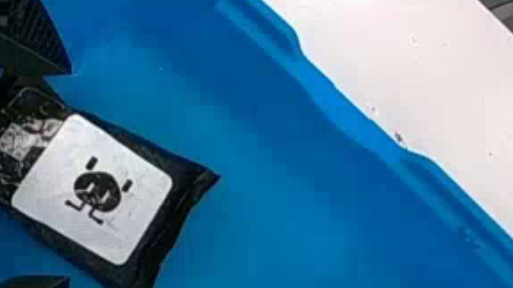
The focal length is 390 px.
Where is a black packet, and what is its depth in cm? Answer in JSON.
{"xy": [100, 192], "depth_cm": 20.3}
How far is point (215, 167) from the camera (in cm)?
24.7
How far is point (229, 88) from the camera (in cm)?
23.2
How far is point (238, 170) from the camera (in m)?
0.25
